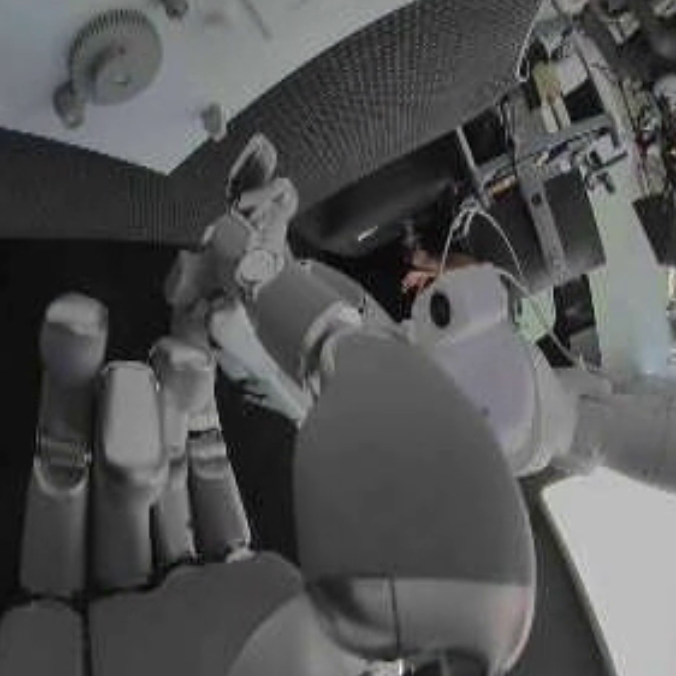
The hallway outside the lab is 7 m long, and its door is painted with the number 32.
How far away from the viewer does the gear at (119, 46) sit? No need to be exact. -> 132 millimetres.
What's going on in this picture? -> Grey robotic fingers reach out near a pale surface holding a toothed wheel and some small pegs, with cables and equipment in the background.
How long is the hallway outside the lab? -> 7 m
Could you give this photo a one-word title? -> Robotics
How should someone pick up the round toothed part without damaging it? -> Grip it gently by its outer rim and lift it straight up without forcing the teeth.
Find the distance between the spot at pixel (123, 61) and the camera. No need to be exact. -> 139 millimetres.
